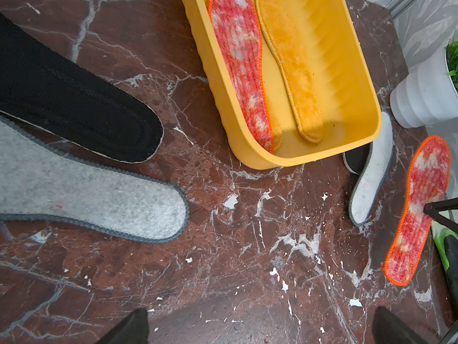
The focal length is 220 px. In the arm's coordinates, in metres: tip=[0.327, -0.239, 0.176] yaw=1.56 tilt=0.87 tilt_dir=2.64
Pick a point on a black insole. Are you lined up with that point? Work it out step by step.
Black insole: pixel (3, 69)
Where the gripper would land if lowered vertically: (185, 283)
Error right in the picture ~ -0.165 m
Error up in the picture ~ 0.166 m
Picture right, in the arm's axes = (cos(yaw), sin(yaw)) = (cos(1.56), sin(1.56)) = (0.011, 1.000)
Picture up, in the arm's axes = (-sin(yaw), cos(yaw)) = (-1.000, 0.011)
Move = error right * picture right + error up * picture up = -0.165 * (0.011, 1.000) + 0.166 * (-1.000, 0.011) = (-0.168, -0.163) m
Target = tip + move = (0.327, -0.239) + (-0.168, -0.163) = (0.159, -0.402) m
Length of the move = sqrt((-0.168)**2 + (-0.163)**2) = 0.234 m
Lined up (within 0.02 m)? 0.234 >= 0.02, so no
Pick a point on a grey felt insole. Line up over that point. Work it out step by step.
Grey felt insole: pixel (10, 179)
Where the gripper would land if lowered vertically: (185, 283)
Error right in the picture ~ -0.145 m
Error up in the picture ~ 0.080 m
Picture right, in the arm's axes = (cos(yaw), sin(yaw)) = (cos(1.56), sin(1.56)) = (0.011, 1.000)
Picture up, in the arm's axes = (-sin(yaw), cos(yaw)) = (-1.000, 0.011)
Move = error right * picture right + error up * picture up = -0.145 * (0.011, 1.000) + 0.080 * (-1.000, 0.011) = (-0.082, -0.144) m
Target = tip + move = (0.327, -0.239) + (-0.082, -0.144) = (0.245, -0.383) m
Length of the move = sqrt((-0.082)**2 + (-0.144)**2) = 0.166 m
Lined up already (within 0.02 m)? 0.166 >= 0.02, so no
